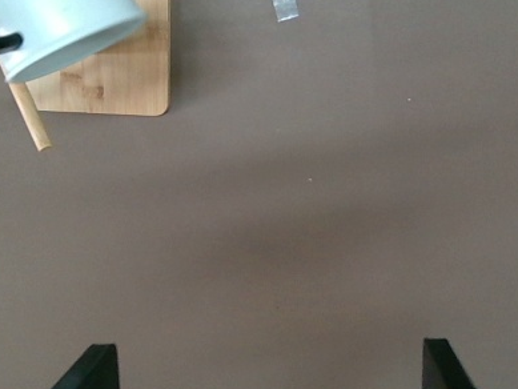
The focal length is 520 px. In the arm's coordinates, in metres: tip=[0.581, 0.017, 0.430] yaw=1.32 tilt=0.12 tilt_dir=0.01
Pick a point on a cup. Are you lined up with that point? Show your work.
Cup: pixel (49, 1)
Going straight down, the gripper lands at: (285, 134)
Offset right in the picture: about -0.119 m
Offset up in the picture: about 0.122 m
Picture right, in the arm's axes = (cos(yaw), sin(yaw)) = (cos(1.32), sin(1.32)) = (0.248, 0.969)
Picture up, in the arm's axes = (-sin(yaw), cos(yaw)) = (-0.969, 0.248)
Move = offset right * picture right + offset up * picture up = -0.119 * (0.248, 0.969) + 0.122 * (-0.969, 0.248) = (-0.148, -0.085) m
Goal = tip + move = (0.581, 0.017) + (-0.148, -0.085) = (0.433, -0.068) m
Length of the move = sqrt((-0.148)^2 + (-0.085)^2) = 0.171 m
Lined up (within 0.02 m)? 0.171 >= 0.02, so no
